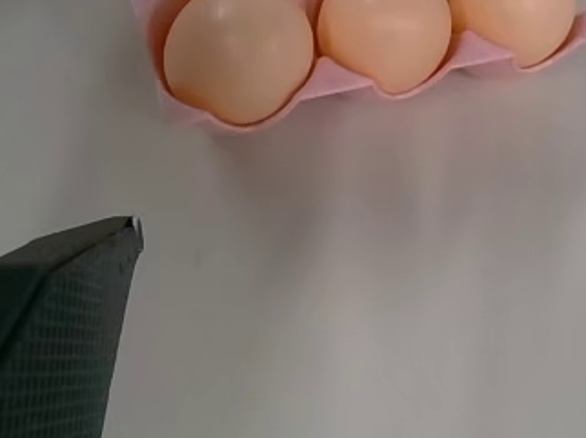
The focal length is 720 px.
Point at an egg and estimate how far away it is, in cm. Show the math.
Position in the image: (241, 44)
Endpoints: (177, 18), (303, 81)
Apparent span = √((303 - 177)² + (81 - 18)²) = 141 px
True span ≈ 3.6 cm
Distance = focal length · true span / apparent span = 720 · 3.6 / 141 = 18.4 cm
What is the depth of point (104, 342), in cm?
8.9
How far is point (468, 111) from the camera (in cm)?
22.9
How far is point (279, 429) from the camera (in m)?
0.160
